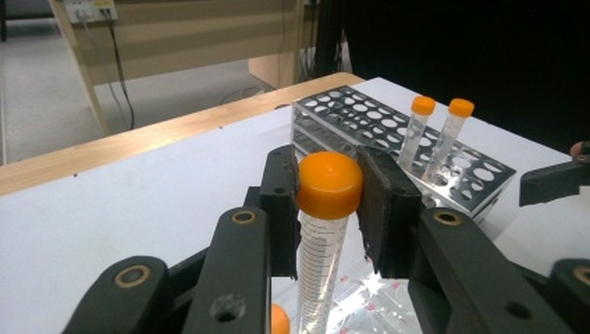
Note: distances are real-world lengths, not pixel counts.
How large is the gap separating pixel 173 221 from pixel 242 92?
190.3cm

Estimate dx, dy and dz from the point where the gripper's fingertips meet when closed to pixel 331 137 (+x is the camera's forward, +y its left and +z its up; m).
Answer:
(0.258, -0.035, 0.039)

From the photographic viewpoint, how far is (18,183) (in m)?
0.374

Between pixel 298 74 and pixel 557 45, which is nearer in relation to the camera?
pixel 557 45

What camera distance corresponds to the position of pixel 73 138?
163.1cm

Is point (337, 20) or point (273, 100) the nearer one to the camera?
point (273, 100)

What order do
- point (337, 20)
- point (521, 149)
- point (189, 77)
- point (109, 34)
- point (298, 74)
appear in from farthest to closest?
point (189, 77) → point (298, 74) → point (337, 20) → point (109, 34) → point (521, 149)

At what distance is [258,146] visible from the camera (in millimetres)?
440

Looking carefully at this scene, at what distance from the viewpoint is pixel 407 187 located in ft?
0.259

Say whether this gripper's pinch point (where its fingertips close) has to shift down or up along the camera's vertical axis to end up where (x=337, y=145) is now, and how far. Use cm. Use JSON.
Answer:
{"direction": "up", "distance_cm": 2.8}

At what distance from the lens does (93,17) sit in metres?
1.228

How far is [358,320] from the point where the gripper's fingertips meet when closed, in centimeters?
11.7

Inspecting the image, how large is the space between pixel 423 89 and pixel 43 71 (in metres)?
2.741

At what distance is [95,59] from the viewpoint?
1311mm

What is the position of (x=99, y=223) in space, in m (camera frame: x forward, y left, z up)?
(0.312, 0.203, -0.058)

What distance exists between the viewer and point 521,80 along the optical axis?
958mm

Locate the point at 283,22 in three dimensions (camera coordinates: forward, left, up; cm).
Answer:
(170.9, 6.7, 81.9)

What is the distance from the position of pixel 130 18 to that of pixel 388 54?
115.3 centimetres

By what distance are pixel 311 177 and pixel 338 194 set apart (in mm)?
11

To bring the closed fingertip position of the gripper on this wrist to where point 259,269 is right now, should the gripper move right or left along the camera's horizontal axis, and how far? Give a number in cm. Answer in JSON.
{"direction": "left", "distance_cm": 1.6}

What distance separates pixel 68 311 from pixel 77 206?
0.127 metres

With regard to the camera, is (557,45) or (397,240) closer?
(397,240)

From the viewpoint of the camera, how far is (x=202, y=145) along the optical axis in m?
0.433

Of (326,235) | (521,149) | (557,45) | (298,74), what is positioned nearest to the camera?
(326,235)

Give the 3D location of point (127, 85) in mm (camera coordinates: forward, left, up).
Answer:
(2102, 1173, 571)

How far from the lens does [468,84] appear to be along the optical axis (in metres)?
1.103

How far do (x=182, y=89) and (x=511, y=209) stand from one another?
2.121 metres
